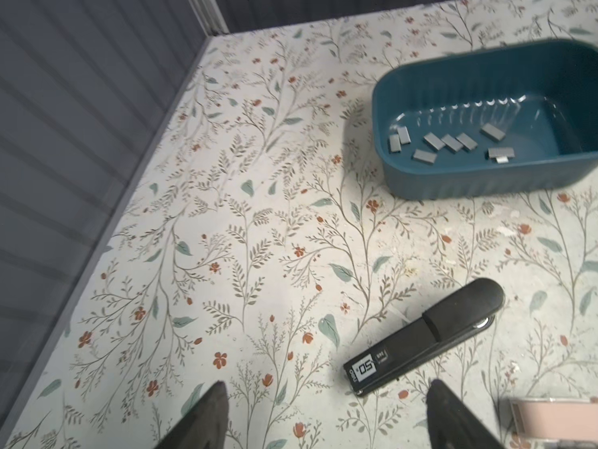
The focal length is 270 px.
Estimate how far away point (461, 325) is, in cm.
21.4
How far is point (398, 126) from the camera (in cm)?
37.9
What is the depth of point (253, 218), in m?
0.370
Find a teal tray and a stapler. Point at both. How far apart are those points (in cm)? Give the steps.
Teal tray: pixel (483, 183), depth ~ 28.5 cm
Stapler: pixel (424, 336), depth ~ 22.4 cm
Difference in the image plane ~ 15.5 cm
Depth difference = 28.5 - 22.4 = 6.1 cm
Total distance = sqrt(difference in the image plane**2 + depth difference**2) = sqrt(15.5**2 + 6.1**2) = 16.7 cm
